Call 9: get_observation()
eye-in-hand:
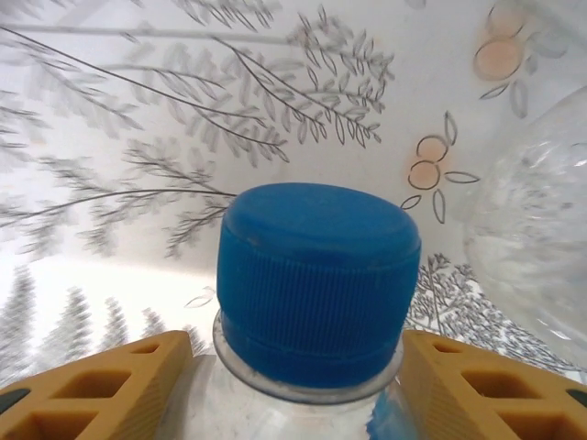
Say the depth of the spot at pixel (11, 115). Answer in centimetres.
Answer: 10.5
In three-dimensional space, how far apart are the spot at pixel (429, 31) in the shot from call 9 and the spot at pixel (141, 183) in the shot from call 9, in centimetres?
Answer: 9.4
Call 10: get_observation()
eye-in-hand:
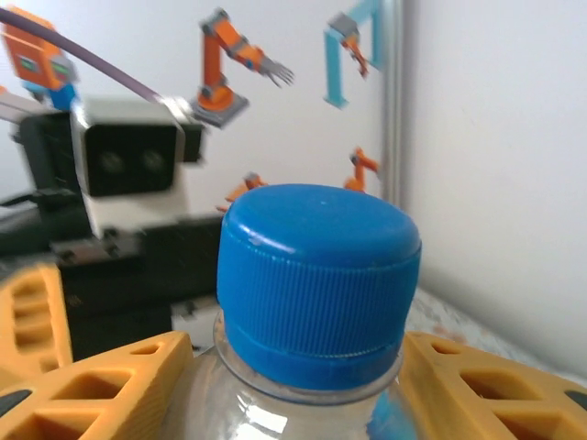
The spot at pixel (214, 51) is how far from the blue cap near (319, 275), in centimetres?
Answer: 67.9
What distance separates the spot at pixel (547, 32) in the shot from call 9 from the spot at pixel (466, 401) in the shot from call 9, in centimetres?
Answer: 9.7
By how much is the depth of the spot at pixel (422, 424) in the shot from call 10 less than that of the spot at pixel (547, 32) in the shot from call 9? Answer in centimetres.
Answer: 2.2
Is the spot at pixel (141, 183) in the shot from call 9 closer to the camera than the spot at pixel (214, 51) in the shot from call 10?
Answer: yes
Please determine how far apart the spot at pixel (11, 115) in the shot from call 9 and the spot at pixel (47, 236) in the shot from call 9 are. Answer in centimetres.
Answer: 3.8
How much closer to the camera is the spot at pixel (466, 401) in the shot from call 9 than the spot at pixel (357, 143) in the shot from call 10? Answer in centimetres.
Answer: 78.8
